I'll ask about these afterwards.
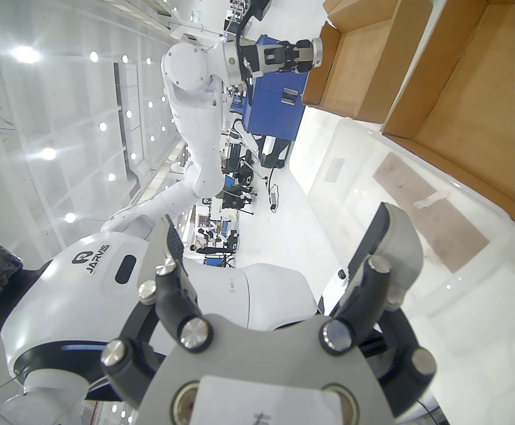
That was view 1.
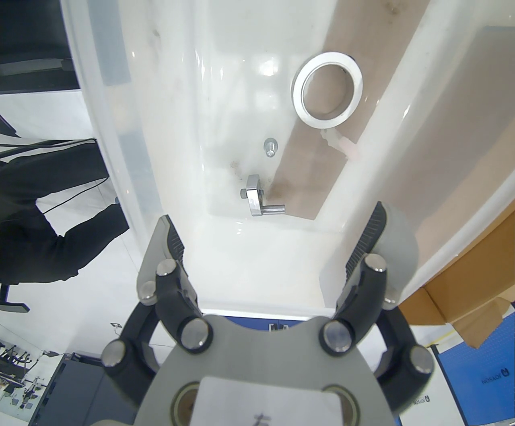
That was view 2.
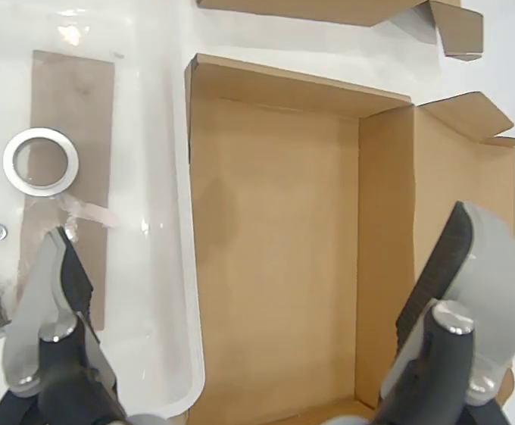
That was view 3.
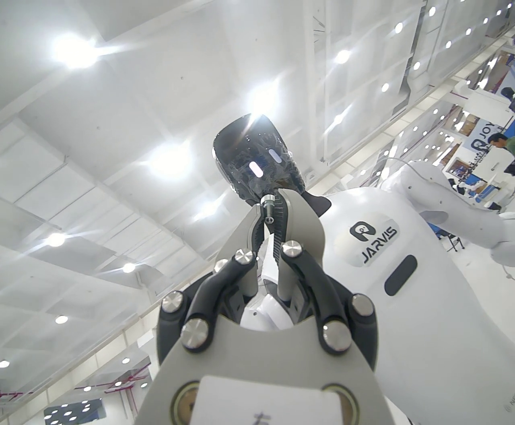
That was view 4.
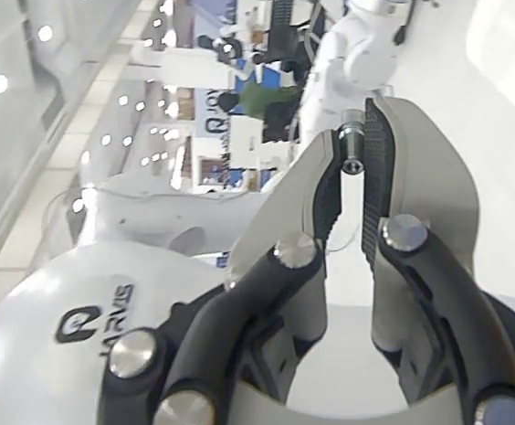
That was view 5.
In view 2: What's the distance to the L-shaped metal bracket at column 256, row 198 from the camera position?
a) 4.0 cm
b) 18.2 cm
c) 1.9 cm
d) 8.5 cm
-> b
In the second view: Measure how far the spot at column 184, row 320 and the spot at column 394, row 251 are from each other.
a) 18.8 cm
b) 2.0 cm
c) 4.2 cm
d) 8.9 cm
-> d
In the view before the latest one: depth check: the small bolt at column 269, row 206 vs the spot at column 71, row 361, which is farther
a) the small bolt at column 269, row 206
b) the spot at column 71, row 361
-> b
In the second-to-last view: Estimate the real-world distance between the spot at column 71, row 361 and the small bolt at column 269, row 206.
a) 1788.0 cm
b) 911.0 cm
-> b
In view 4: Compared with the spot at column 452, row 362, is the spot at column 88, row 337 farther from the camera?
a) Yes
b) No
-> a
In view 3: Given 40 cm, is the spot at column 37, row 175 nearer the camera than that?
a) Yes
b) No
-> a
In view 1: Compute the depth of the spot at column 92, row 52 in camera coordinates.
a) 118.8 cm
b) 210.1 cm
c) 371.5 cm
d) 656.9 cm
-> c
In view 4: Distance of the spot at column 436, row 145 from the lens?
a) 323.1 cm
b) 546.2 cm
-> b
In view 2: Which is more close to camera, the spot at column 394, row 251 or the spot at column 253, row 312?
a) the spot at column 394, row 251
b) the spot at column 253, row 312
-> a
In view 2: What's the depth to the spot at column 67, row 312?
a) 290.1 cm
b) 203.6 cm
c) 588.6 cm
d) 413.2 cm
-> b
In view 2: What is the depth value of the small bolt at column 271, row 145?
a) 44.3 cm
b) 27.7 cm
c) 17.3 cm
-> c
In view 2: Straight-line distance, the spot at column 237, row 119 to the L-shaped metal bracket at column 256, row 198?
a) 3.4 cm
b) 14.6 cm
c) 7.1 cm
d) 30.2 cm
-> c
